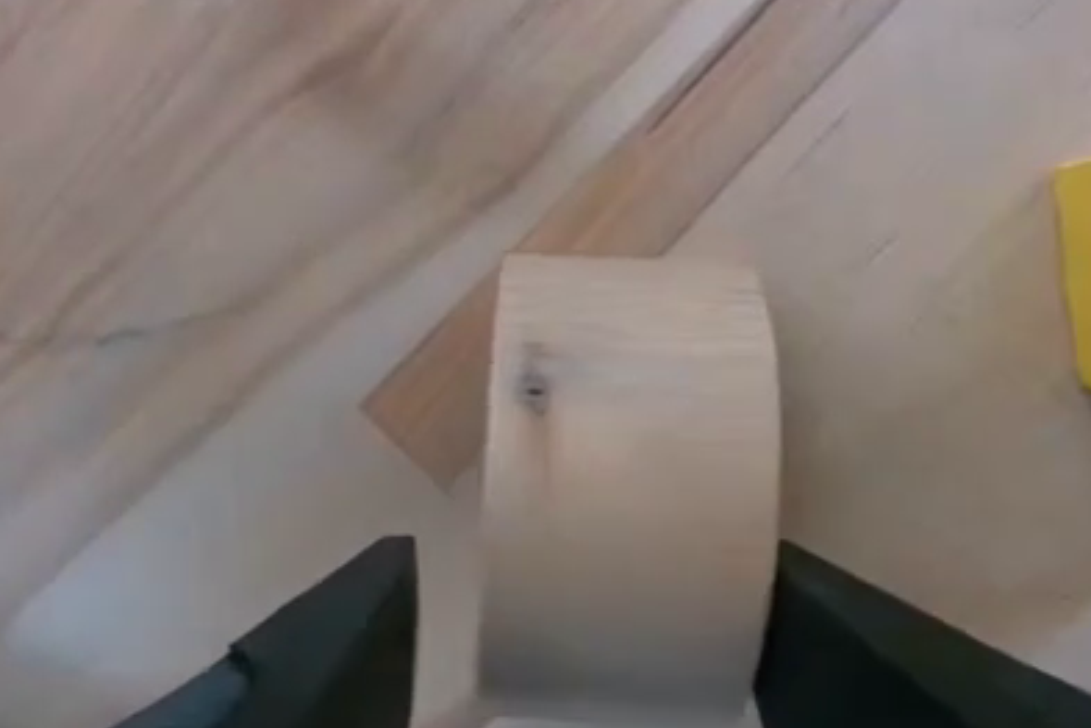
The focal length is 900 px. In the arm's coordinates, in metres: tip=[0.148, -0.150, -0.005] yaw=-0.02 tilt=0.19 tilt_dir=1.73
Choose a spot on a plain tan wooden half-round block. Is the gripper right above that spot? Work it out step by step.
Plain tan wooden half-round block: at (626, 484)
Where the gripper would land: (589, 581)
Gap right in the image ≈ 0.003 m
Gap up in the image ≈ 0.016 m
Image right, in the arm's axes = (cos(yaw), sin(yaw)) = (cos(-0.02), sin(-0.02)) = (1.000, -0.020)
Image up, in the arm's axes = (-sin(yaw), cos(yaw)) = (0.020, 1.000)
Move = gap right · image right + gap up · image up = 0.003 · (1.000, -0.020) + 0.016 · (0.020, 1.000) = (0.003, 0.016) m
Target = tip + move = (0.148, -0.150) + (0.003, 0.016) = (0.151, -0.134) m
Length of the move = √(0.003² + 0.016²) = 0.016 m
Lined up (within 0.02 m)? 0.016 < 0.02, so yes
